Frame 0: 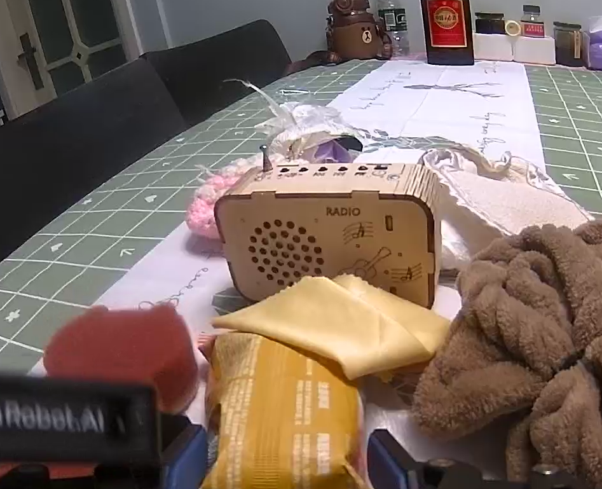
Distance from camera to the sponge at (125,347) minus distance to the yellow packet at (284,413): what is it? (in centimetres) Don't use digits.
seven centimetres
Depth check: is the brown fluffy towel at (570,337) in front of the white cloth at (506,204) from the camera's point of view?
yes
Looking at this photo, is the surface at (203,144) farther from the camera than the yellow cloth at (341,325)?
yes
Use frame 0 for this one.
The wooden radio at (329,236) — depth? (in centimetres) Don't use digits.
twenty-four centimetres
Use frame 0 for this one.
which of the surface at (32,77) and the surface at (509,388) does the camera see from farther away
the surface at (32,77)
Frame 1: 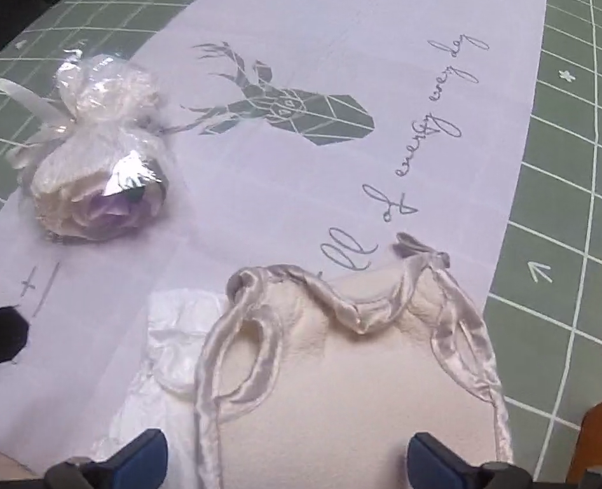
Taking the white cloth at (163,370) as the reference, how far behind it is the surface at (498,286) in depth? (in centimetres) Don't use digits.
five centimetres
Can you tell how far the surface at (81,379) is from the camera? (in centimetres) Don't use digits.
twenty-one centimetres
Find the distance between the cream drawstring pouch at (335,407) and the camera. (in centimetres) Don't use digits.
fifteen centimetres
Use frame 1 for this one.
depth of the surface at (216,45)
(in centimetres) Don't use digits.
thirty-four centimetres
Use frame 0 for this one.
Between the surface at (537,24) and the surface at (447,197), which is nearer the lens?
the surface at (447,197)
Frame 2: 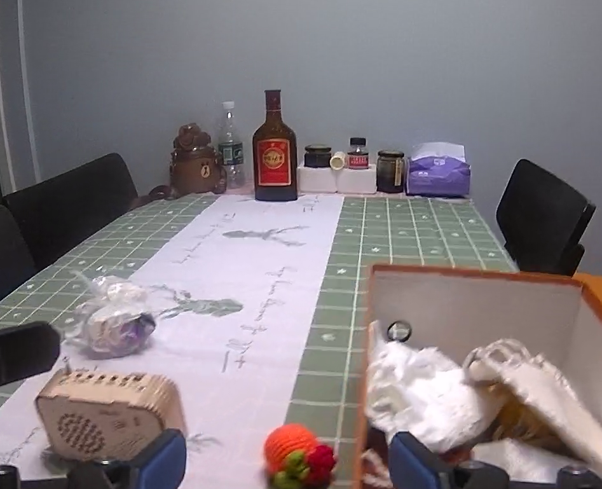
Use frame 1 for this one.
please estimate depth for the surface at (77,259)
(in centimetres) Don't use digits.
twenty-five centimetres
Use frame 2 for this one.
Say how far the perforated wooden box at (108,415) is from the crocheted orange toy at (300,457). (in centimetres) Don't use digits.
fourteen centimetres
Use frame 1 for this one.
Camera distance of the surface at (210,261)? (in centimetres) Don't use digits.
twenty-four centimetres
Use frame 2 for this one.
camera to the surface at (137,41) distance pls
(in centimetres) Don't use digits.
one hundred sixteen centimetres
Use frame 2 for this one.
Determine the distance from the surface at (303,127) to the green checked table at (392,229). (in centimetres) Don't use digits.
forty-three centimetres
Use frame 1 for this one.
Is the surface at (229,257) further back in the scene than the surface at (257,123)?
no
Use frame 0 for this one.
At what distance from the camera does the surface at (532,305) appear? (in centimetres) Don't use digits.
sixteen centimetres
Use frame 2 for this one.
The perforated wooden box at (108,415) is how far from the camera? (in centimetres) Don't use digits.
thirty-one centimetres
